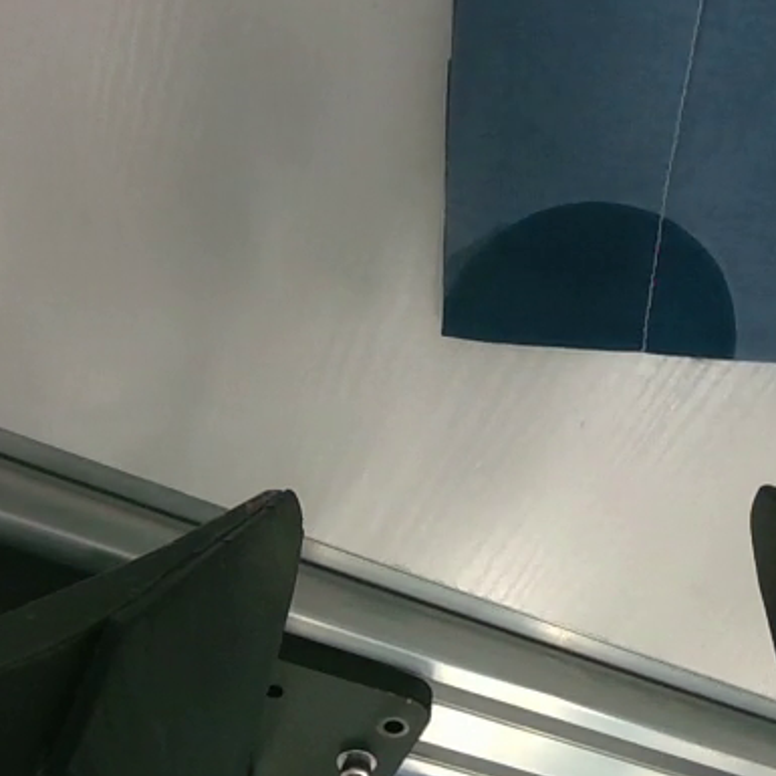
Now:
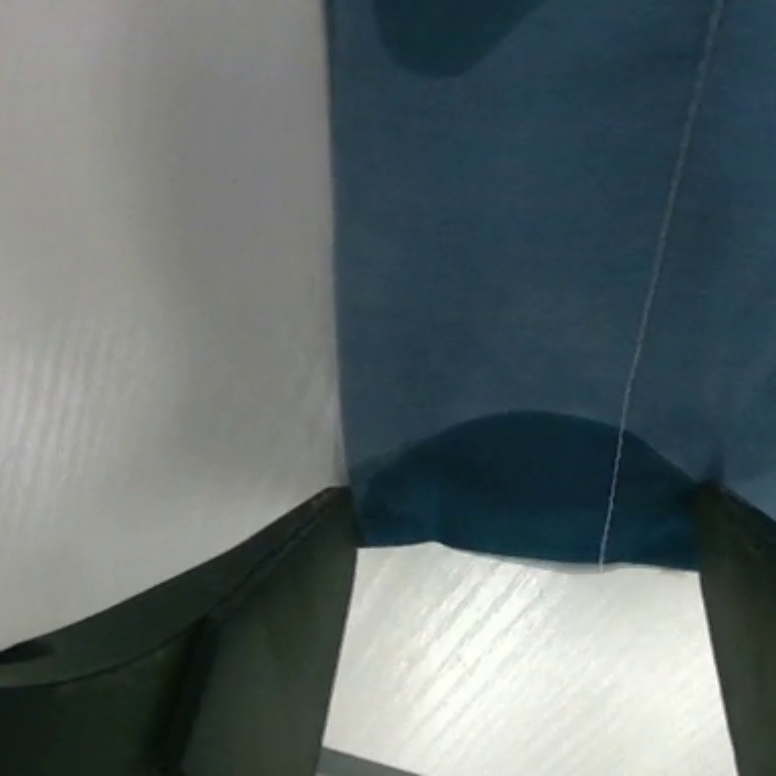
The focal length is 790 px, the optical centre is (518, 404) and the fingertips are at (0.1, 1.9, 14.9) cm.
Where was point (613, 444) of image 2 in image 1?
[654, 231]
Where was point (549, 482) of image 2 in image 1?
[603, 268]
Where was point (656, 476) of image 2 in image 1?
[688, 261]
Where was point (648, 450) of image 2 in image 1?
[682, 234]
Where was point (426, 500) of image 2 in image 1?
[500, 295]
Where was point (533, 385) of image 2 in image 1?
[593, 177]
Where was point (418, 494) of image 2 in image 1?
[497, 284]
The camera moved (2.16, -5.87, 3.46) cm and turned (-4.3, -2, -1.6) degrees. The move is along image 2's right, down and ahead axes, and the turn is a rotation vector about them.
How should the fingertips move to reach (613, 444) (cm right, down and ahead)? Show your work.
In image 1: (654, 231)
Lens distortion: small
With the camera's turn undone = (654, 231) rotated by (4.3, 2, 1.6) degrees = (691, 171)
Shift in y = 171 - 444 = -273 px
Pixels from centre = 171 - 404 = -233 px
Depth = (focal length * move down - pixels from centre * move ahead) / shift = (790 * (-5.87) - (-233) * 3.46) / (-273) = (-4637.3 - (-806.18)) / (-273) = -3831.12 / (-273) = 14.0 cm
Right of the camera = (x - centre x) * depth / focal length = (613 - 518) * 14.0 / 790 = 1.7 cm
Down from the camera = (y - centre y) * depth / focal length = (444 - 404) * 14.0 / 790 = 0.7 cm
From the fingertips = (right, down, depth) - fingertips = (1.7, 0.7, 14.0) - (0.1, 1.9, 14.9) = (1.6, -1.2, -0.9) cm
Between the fingers? maybe
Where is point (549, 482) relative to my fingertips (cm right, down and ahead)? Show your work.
In image 1: (603, 268)
Lens distortion: small
With the camera's turn undone = (603, 268) rotated by (4.3, 2, 1.6) degrees = (637, 208)
Shift in y = 208 - 482 = -274 px
Pixels from centre = 208 - 404 = -196 px
Depth = (focal length * move down - pixels from centre * move ahead) / shift = (790 * (-5.87) - (-196) * 3.46) / (-274) = (-4637.3 - (-678.16)) / (-274) = -3959.14 / (-274) = 14.4 cm
Right of the camera = (x - centre x) * depth / focal length = (549 - 518) * 14.4 / 790 = 0.6 cm
Down from the camera = (y - centre y) * depth / focal length = (482 - 404) * 14.4 / 790 = 1.4 cm
From the fingertips = (right, down, depth) - fingertips = (0.6, 1.4, 14.4) - (0.1, 1.9, 14.9) = (0.5, -0.5, -0.5) cm
Between the fingers? yes
